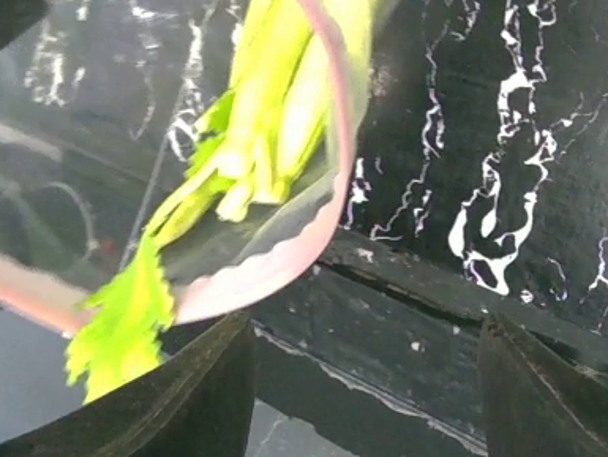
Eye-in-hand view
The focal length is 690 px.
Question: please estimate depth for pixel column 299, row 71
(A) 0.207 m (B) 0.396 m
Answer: (A) 0.207 m

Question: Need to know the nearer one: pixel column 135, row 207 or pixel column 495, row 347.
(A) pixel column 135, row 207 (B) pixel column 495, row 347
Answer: (B) pixel column 495, row 347

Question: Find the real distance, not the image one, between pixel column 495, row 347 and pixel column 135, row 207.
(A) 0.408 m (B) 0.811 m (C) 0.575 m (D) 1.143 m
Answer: (A) 0.408 m

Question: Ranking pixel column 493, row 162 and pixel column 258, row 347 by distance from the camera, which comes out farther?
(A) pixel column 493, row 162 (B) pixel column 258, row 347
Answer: (B) pixel column 258, row 347

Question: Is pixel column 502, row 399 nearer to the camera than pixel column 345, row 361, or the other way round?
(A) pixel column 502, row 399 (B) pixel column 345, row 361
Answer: (A) pixel column 502, row 399

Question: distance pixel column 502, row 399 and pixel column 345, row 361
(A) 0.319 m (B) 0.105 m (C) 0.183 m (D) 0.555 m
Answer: (A) 0.319 m

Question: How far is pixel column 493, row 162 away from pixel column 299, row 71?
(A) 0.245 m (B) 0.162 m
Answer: (B) 0.162 m

